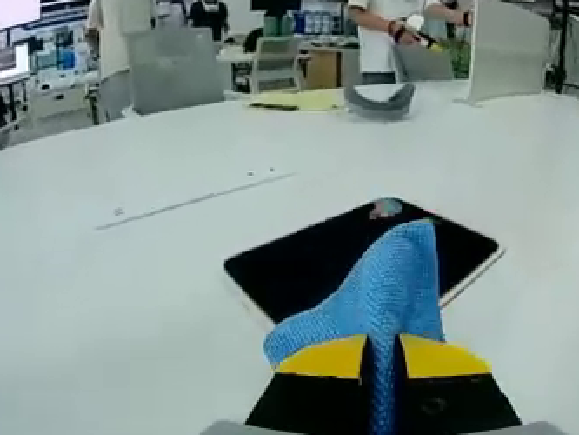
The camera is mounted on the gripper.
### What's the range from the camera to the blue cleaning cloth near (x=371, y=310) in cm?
12.4 cm

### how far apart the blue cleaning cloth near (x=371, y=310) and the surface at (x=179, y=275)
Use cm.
23.8 cm

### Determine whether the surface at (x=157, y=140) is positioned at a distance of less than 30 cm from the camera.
No

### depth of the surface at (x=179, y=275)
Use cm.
32.3 cm

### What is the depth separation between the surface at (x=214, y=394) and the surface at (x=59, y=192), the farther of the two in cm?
28.5 cm

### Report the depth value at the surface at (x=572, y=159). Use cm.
53.9 cm

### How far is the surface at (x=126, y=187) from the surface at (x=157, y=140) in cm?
24.2 cm

